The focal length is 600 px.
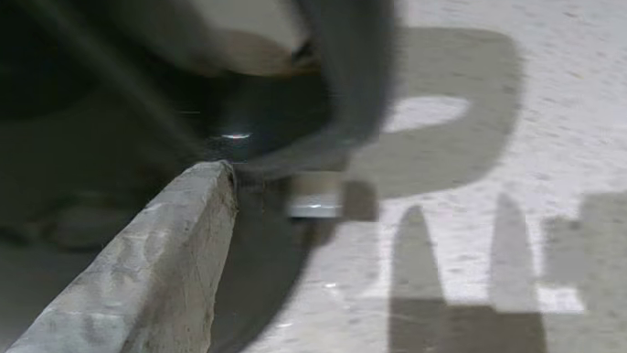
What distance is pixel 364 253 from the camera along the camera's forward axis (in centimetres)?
25.8

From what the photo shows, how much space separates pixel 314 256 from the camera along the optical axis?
264 mm

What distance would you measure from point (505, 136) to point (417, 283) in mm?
79

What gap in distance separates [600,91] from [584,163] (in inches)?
1.49

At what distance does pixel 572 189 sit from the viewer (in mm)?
244

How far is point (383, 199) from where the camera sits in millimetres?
266

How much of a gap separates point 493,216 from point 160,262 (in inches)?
7.31

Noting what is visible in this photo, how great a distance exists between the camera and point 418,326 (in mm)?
238

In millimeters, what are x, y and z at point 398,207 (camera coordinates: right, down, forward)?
(38, 14, 263)

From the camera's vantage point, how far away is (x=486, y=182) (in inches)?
10.08

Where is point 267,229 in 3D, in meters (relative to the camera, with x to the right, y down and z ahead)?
(-0.018, 0.022, 0.252)

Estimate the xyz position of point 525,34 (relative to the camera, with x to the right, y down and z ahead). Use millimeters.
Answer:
(104, -70, 283)

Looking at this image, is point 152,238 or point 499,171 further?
point 499,171

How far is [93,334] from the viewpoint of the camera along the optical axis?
79 millimetres

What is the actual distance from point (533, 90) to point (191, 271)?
0.709 ft

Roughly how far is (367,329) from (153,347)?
170 mm

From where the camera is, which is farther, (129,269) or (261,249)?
(261,249)

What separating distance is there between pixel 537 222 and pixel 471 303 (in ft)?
0.148

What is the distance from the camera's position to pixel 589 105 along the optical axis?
0.846ft

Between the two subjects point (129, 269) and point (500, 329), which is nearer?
point (129, 269)

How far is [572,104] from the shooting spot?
26.0 centimetres
